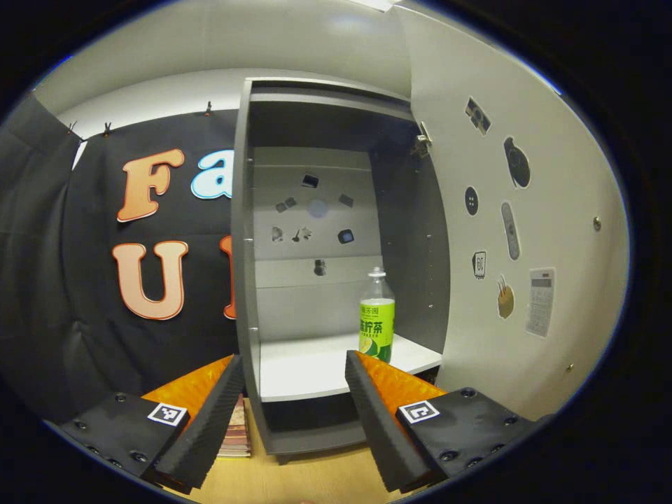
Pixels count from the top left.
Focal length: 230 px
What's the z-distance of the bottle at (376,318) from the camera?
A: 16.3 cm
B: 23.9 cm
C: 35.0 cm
C: 35.0 cm
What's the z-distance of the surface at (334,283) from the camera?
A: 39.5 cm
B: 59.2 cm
B: 59.2 cm
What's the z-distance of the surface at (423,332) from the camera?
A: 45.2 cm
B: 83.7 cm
A: 45.2 cm
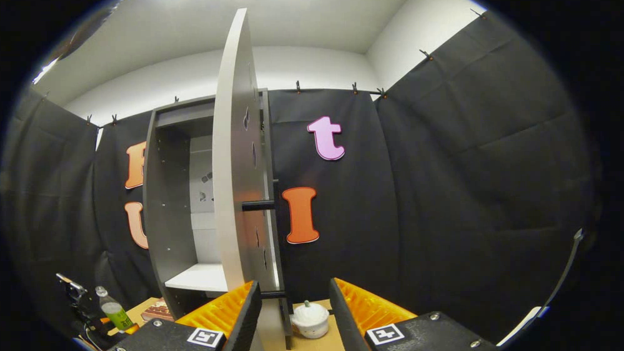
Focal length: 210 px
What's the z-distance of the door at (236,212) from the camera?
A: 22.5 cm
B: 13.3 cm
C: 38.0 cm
B: 13.3 cm
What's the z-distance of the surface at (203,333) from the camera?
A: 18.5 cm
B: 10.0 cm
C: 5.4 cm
C: 5.4 cm
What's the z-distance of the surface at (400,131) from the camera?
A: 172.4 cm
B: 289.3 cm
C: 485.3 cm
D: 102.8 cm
D: 102.8 cm
